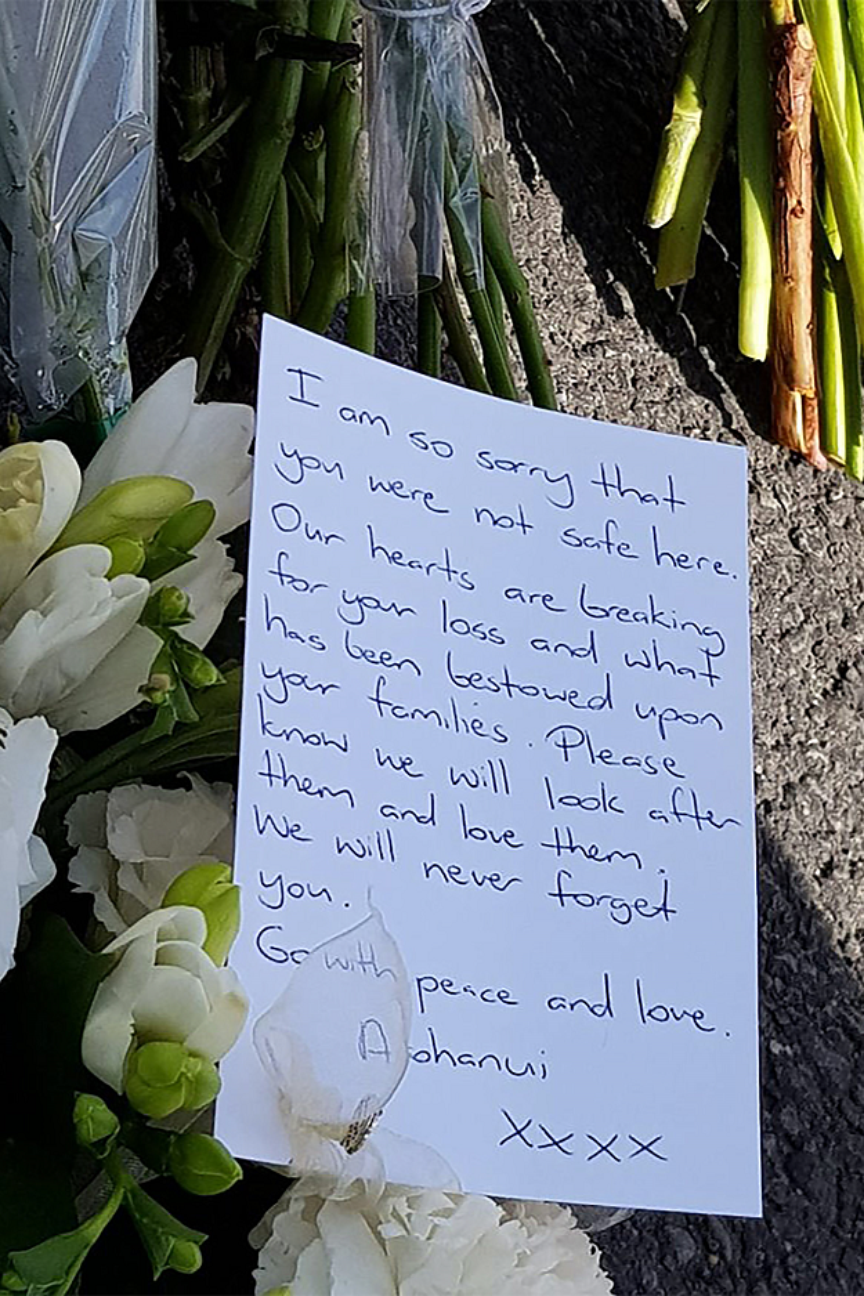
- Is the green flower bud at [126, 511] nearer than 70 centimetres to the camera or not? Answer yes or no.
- yes
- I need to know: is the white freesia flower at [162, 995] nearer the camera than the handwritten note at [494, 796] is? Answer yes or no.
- yes
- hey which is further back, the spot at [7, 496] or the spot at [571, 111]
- the spot at [571, 111]
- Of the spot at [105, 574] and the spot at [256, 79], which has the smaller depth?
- the spot at [105, 574]
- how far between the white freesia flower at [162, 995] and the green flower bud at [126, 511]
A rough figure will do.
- 9 centimetres
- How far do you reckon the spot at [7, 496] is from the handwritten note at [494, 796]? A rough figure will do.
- 12 centimetres
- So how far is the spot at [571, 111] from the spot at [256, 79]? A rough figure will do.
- 16 centimetres
